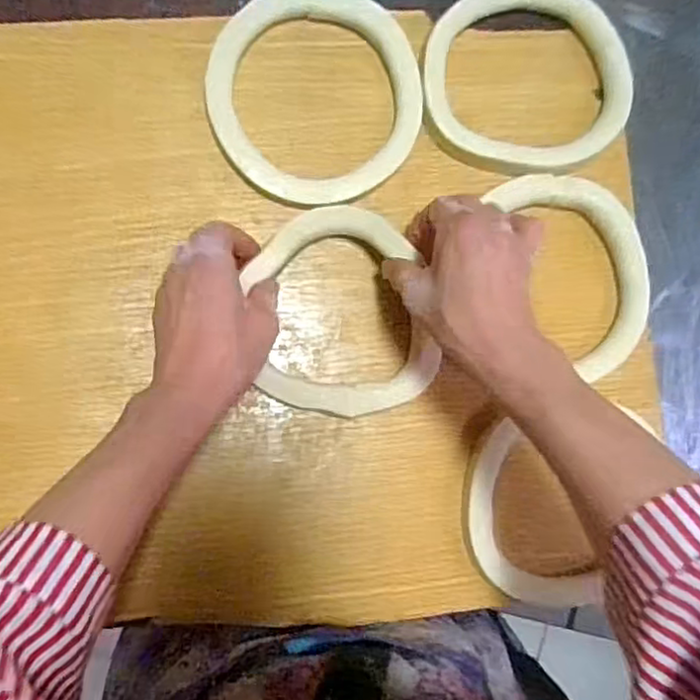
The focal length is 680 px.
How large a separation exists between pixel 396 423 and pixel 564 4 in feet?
1.147

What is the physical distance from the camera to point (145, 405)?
14.54 inches

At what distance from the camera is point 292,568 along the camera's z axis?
1.560ft

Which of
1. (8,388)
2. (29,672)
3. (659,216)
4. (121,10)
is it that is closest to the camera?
(29,672)

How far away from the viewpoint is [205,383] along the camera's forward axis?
387 millimetres

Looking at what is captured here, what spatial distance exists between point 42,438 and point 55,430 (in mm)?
10

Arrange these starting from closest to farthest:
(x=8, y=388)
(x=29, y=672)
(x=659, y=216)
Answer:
1. (x=29, y=672)
2. (x=8, y=388)
3. (x=659, y=216)

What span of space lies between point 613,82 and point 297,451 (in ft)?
1.236

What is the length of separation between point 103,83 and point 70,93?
24 millimetres

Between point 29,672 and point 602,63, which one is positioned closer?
point 29,672

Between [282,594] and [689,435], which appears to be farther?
[689,435]

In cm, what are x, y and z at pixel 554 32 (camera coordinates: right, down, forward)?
(16.1, -25.1, 55.2)

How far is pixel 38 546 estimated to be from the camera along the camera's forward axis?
30.0 centimetres

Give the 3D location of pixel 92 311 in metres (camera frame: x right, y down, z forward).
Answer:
(-0.179, -0.026, 0.470)

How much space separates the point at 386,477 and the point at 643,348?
22.8cm

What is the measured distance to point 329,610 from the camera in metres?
0.478

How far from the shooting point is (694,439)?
546 mm

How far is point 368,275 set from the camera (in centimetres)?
50.1

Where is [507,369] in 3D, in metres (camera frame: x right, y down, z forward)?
(0.086, 0.011, 0.380)

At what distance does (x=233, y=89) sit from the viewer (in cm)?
49.9

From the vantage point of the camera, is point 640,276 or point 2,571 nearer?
point 2,571

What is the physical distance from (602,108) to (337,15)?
219mm

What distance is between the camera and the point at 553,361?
0.382 m
